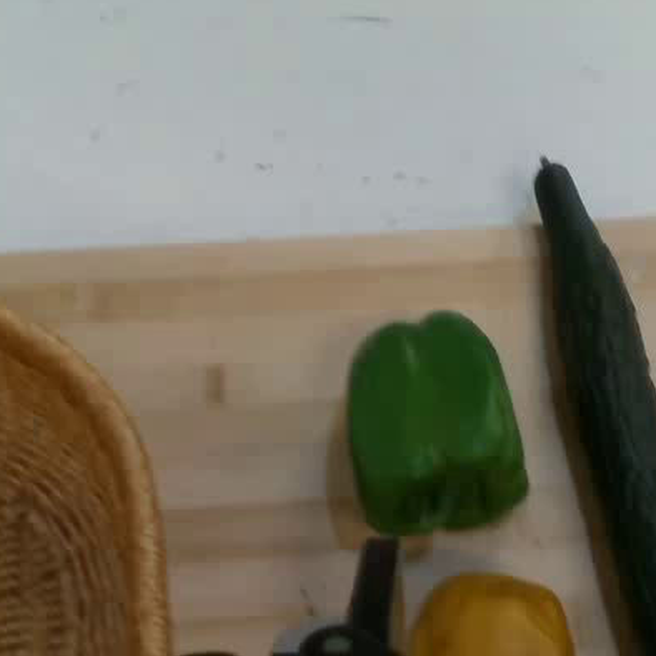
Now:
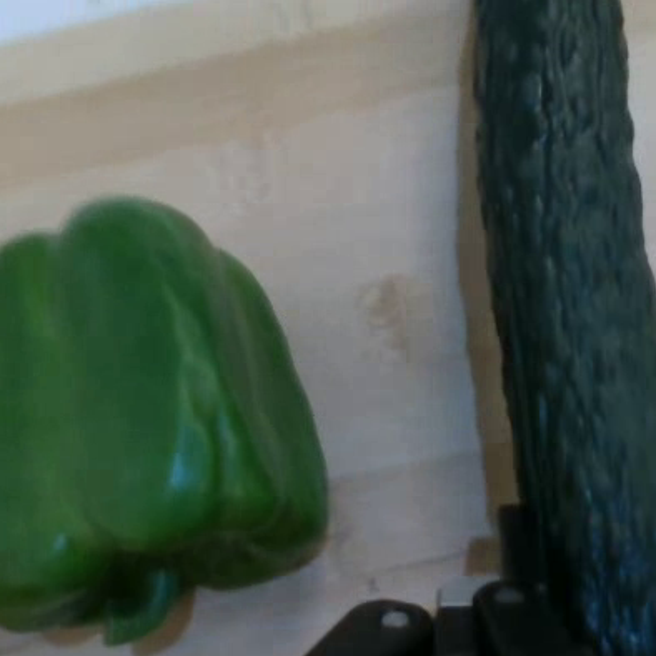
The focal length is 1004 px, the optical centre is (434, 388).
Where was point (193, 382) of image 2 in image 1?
[495, 390]
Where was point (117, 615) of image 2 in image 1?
[429, 511]
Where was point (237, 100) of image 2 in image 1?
[478, 277]
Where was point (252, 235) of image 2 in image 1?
hidden
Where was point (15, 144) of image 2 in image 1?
[349, 281]
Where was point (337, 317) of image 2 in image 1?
[527, 398]
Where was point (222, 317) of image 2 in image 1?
[501, 368]
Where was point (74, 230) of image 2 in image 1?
[432, 315]
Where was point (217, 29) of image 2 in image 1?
[469, 239]
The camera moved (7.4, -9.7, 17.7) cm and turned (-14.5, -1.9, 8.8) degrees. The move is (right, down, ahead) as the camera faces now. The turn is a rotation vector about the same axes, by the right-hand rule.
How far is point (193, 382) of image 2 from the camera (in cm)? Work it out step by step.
In image 1: (495, 390)
Lens distortion: small
With the camera's turn undone = (495, 390) rotated by (14.5, 1.9, -8.8) degrees = (511, 119)
Shift in x = 511 - 193 = 318 px
Pixels from centre = 511 - 434 = 77 px
Depth = (focal length * move right - pixels from centre * move ahead) / shift = (1004 * 7.4 - 77 * 17.7) / 318 = (7429.6 - 1362.9) / 318 = 6066.7 / 318 = 19.1 cm
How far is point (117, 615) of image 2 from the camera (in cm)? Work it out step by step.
In image 1: (429, 511)
Lens distortion: small
With the camera's turn undone = (429, 511) rotated by (14.5, 1.9, -8.8) degrees = (462, 253)
Shift in y = 253 - 615 = -362 px
Pixels from centre = 253 - 388 = -135 px
Depth = (focal length * move down - pixels from centre * move ahead) / shift = (1004 * (-9.7) - (-135) * 17.7) / (-362) = (-9738.8 - (-2389.5)) / (-362) = -7349.3 / (-362) = 20.3 cm
